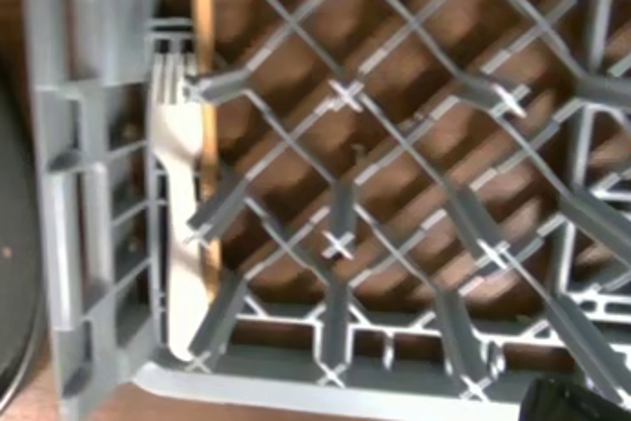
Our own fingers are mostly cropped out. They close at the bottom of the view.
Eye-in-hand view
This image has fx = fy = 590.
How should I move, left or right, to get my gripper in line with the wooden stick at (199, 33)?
left
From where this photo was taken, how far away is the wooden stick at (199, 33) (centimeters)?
27.7 cm
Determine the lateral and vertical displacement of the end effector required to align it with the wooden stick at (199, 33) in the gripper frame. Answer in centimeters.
left by 2.4 cm, up by 2.1 cm
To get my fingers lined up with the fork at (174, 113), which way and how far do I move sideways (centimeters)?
left by 3.7 cm
